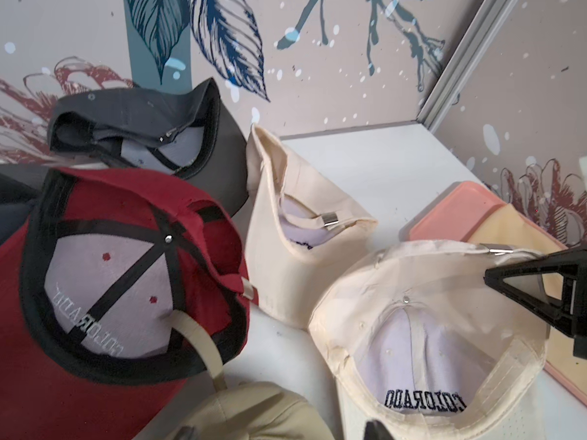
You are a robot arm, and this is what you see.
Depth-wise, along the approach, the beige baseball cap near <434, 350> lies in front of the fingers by 22 cm.
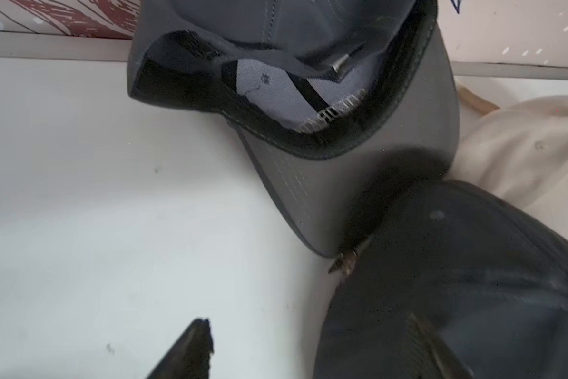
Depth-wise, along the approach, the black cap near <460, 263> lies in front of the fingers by 6 cm.
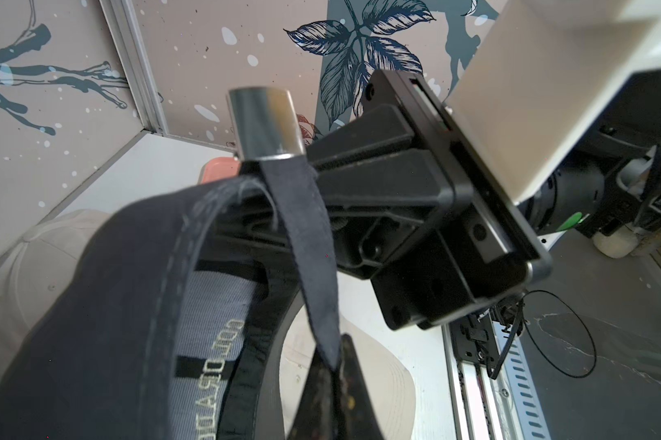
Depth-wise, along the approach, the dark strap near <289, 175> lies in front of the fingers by 1 cm.
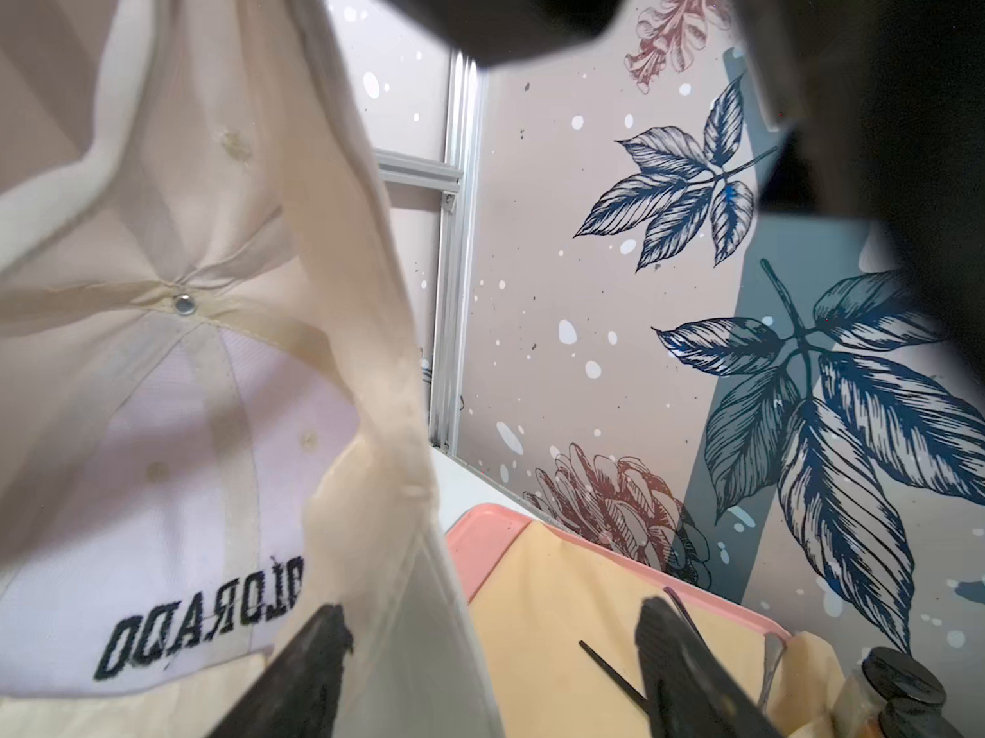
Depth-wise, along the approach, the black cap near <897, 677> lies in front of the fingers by 12 cm.
